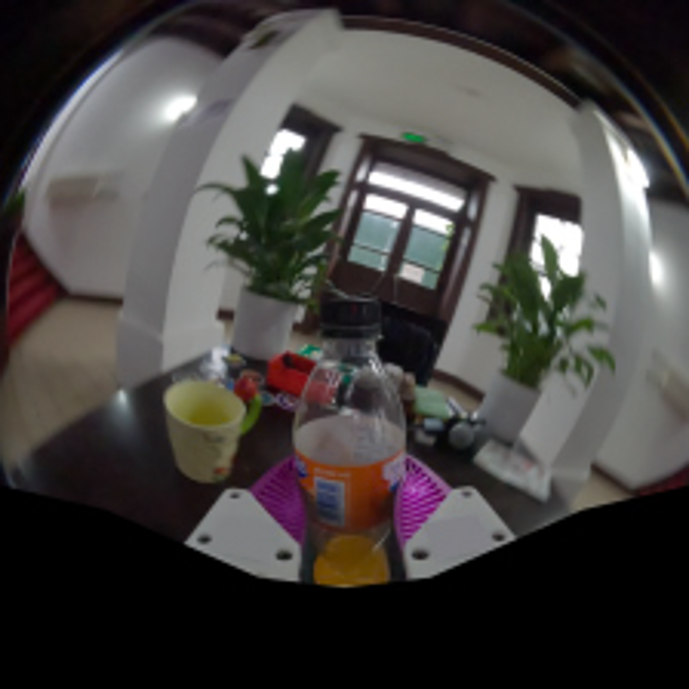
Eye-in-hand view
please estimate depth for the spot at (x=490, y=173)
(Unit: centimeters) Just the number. 259.4
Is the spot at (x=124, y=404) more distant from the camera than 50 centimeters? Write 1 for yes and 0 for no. 0
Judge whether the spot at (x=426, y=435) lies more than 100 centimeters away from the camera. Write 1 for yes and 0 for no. 0
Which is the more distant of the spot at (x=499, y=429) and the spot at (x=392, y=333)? spot at (x=392, y=333)
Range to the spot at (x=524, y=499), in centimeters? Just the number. 35.3
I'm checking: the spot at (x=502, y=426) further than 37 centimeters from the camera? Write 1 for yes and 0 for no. 1
